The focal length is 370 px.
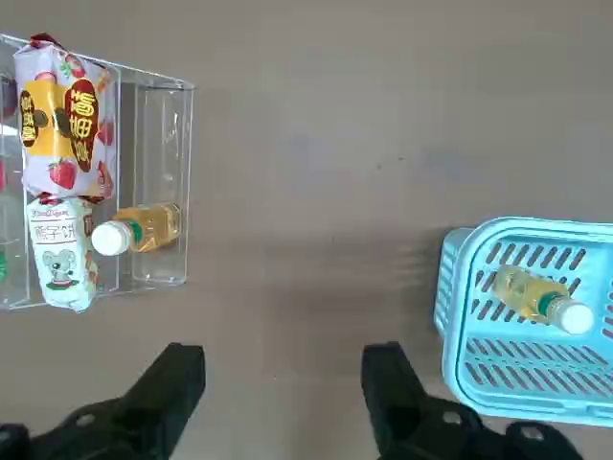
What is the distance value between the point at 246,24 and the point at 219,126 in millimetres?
155

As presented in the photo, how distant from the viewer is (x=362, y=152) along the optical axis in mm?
569

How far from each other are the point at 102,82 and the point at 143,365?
0.451 m

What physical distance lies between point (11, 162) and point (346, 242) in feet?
1.502

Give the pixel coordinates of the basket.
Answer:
[450,287]

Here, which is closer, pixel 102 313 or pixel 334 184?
pixel 334 184

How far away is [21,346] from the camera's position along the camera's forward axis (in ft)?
2.086

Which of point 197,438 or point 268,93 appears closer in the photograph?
point 268,93

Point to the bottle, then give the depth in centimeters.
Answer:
(540, 297), 47.4 centimeters

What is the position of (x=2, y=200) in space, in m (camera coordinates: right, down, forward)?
(-0.390, -0.042, 0.466)

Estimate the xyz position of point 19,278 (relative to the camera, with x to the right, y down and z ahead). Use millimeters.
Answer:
(-385, 59, 488)

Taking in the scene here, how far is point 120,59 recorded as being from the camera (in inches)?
22.11

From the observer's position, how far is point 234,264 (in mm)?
602

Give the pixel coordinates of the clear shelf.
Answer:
(158,125)

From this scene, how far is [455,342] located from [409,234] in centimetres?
20.6

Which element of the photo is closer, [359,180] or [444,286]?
[444,286]

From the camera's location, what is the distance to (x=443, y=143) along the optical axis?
1.846 ft

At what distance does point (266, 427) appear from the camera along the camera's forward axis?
2.107 feet

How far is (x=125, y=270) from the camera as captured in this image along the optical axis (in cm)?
60.1

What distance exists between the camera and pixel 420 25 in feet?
1.768
